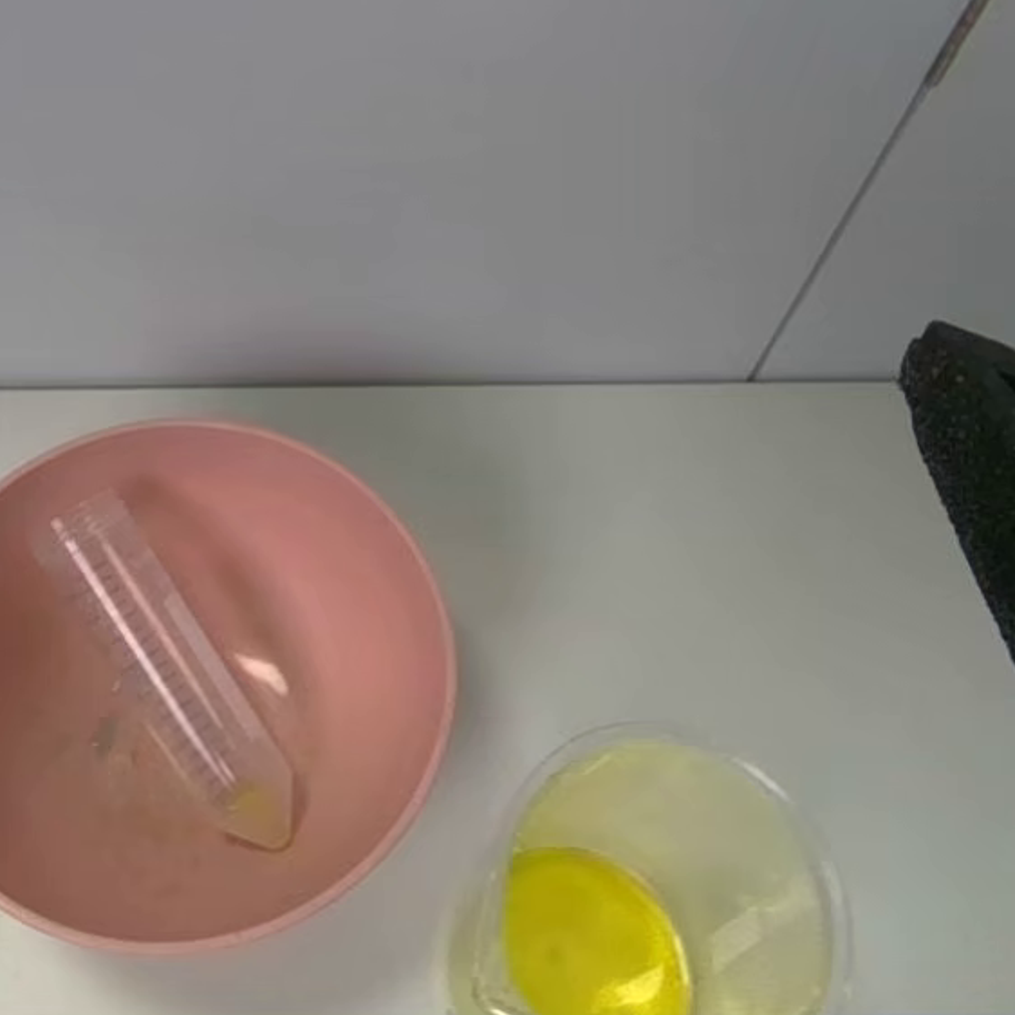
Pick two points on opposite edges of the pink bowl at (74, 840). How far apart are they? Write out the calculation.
Physical span ≈ 14.8 cm
Edge pixels: (125, 948), (248, 426)
Span in the image = sqrt((248 - 125)^2 + (948 - 426)^2) = 536 px
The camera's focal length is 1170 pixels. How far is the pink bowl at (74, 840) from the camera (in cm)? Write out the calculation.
Depth = focal length * physical span / span in the image = 1170 * 14.8 / 536 = 32.3 cm
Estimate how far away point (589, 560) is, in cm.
42.4
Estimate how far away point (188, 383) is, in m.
0.449
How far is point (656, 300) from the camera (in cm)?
42.5
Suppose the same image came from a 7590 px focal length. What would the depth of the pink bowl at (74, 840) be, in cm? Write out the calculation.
Depth = focal length * physical span / span in the image = 7590 * 14.8 / 536 = 209.6 cm
